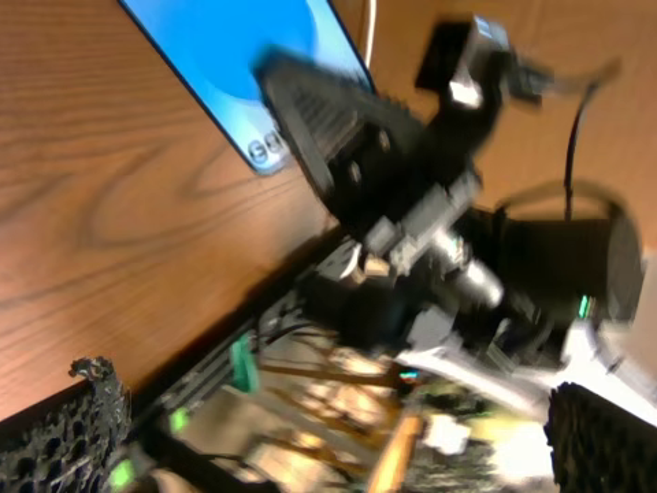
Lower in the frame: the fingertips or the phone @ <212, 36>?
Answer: the fingertips
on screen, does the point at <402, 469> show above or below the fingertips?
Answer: below
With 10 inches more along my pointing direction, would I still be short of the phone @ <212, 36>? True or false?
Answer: false
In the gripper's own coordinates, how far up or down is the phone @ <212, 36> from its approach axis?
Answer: 2.8 inches up
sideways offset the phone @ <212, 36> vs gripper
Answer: 2.0 inches left
